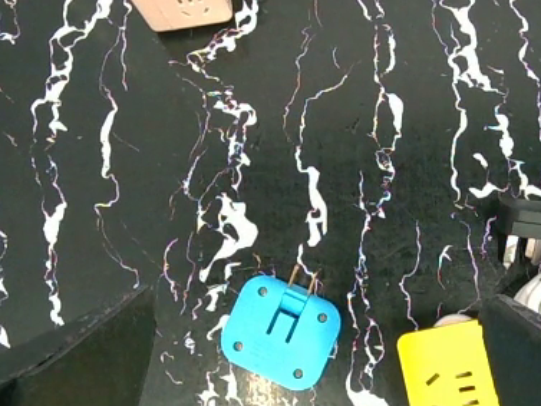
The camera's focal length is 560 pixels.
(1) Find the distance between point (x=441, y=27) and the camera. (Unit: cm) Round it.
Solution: 38 cm.
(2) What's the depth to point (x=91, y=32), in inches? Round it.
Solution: 17 in.
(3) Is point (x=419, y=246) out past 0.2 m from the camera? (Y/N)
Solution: Y.
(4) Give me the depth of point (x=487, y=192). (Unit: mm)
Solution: 346 mm.
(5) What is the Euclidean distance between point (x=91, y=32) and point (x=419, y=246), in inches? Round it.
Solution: 11 in.
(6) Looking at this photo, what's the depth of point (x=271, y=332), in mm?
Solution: 334 mm.
